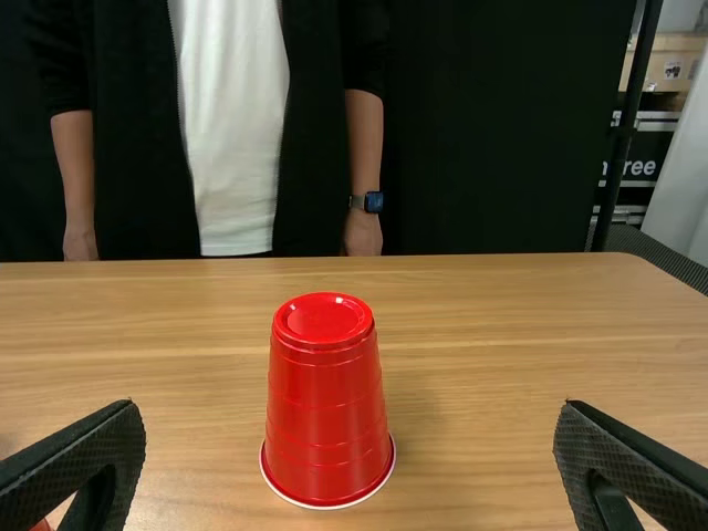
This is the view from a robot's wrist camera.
(1) I'd like the distance from the camera to the spot at (65, 159).
A) 133.3 cm
B) 69.9 cm
C) 254.5 cm
Solution: B) 69.9 cm
(2) The spot at (32, 428) or the spot at (475, 499), which one's closer?
A) the spot at (475, 499)
B) the spot at (32, 428)
Solution: A) the spot at (475, 499)
(3) Can you tell me whether the spot at (165, 493) or the spot at (644, 314) is closer to the camera?
A) the spot at (165, 493)
B) the spot at (644, 314)
Solution: A) the spot at (165, 493)
